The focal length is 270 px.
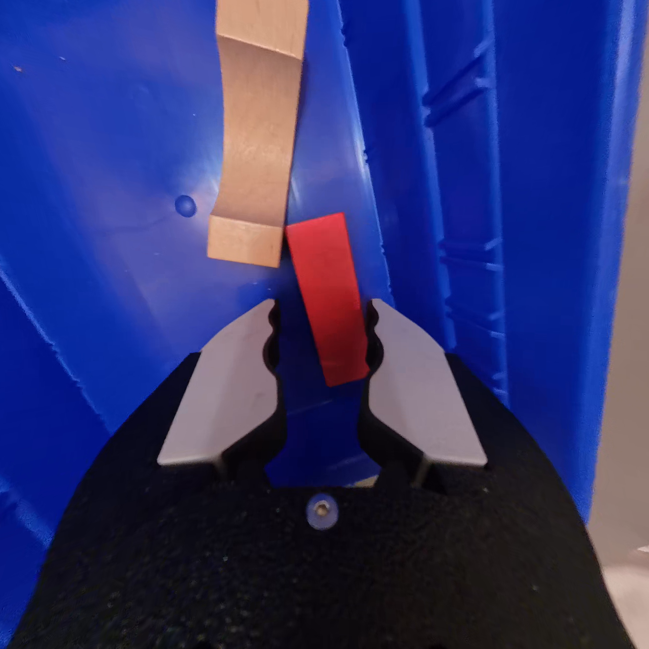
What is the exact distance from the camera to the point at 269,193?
12.4 centimetres

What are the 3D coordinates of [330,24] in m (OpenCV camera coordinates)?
(0.003, -0.131, 0.118)

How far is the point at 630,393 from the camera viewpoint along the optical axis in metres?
0.22

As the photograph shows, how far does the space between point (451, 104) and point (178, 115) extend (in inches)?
4.46

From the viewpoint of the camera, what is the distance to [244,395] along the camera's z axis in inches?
3.00

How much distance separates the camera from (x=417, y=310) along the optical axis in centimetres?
13.8

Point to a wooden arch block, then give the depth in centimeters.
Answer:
(256,140), 11.8 centimeters

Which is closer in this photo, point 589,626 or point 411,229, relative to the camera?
point 589,626

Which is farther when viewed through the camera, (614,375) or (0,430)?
(614,375)

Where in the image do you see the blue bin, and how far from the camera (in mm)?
(105,175), 123 mm

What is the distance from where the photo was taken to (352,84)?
126 mm

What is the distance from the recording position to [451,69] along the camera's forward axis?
0.247ft

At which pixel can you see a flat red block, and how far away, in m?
(326, 298), 0.135 m

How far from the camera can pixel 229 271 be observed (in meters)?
0.14

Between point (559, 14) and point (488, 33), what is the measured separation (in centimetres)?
1.7

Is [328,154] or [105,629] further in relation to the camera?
[328,154]

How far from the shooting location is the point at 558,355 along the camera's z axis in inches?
2.91

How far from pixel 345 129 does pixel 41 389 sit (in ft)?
0.64

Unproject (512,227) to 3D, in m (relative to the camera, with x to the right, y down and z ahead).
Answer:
(0.051, -0.026, 0.074)

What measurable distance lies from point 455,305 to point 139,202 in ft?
0.49
